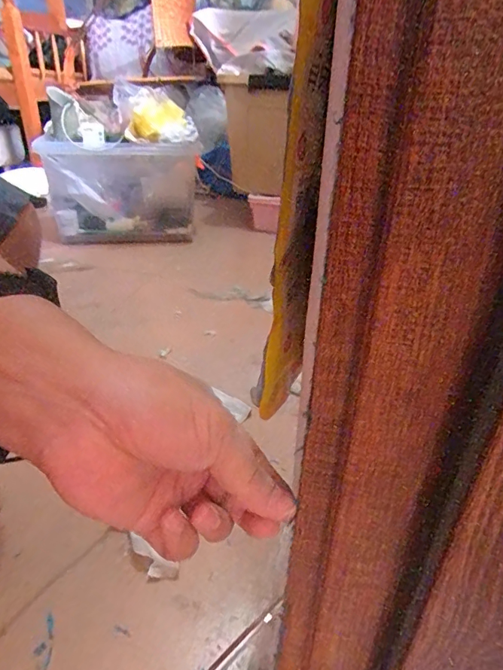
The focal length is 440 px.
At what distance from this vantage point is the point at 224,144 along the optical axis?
87.73 inches

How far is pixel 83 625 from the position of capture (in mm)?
428

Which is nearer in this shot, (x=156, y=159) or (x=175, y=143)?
(x=175, y=143)

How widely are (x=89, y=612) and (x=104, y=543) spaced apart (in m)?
0.076

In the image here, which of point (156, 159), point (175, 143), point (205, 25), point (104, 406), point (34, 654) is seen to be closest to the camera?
point (104, 406)

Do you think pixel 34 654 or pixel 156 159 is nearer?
pixel 34 654

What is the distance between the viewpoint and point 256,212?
1.685 metres

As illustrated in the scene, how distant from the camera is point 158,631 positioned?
428mm

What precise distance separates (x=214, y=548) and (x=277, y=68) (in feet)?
4.813

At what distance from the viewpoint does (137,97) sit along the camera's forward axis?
4.235 feet

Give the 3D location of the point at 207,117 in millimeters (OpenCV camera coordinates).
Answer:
(-228, -1123, 2265)

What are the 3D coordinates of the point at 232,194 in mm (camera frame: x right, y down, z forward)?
(-76, -554, 1726)

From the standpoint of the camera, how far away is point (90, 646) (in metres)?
0.414

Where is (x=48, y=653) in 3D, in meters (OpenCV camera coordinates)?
(-0.189, 0.297, 0.408)

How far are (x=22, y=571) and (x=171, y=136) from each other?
1.214 m

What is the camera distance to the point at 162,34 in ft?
5.235

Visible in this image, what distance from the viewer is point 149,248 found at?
1370 mm

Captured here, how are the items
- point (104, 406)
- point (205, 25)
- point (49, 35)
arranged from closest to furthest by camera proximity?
point (104, 406), point (205, 25), point (49, 35)

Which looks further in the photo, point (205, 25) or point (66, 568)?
point (205, 25)

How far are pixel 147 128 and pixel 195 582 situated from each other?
1.215m

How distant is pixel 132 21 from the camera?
2258mm

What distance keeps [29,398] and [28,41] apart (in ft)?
9.135

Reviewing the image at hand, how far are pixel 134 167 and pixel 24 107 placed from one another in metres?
1.068
